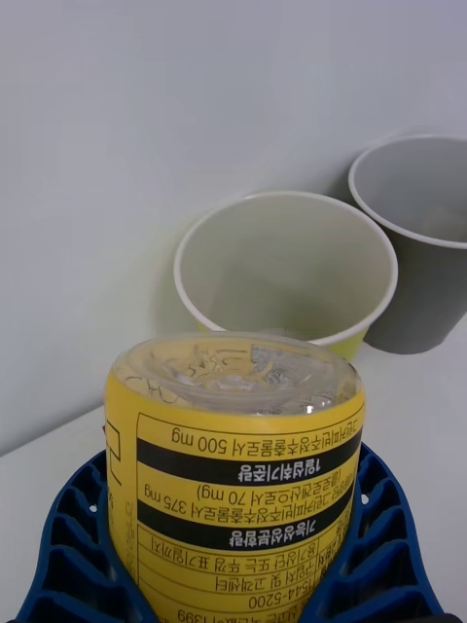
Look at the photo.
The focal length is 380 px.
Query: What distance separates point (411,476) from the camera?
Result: It's roughly 0.446 m from the lens.
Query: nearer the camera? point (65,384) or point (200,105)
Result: Point (200,105), it seems.
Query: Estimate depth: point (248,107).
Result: The camera is 0.353 m from point (248,107).
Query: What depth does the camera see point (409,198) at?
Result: Around 0.501 m.
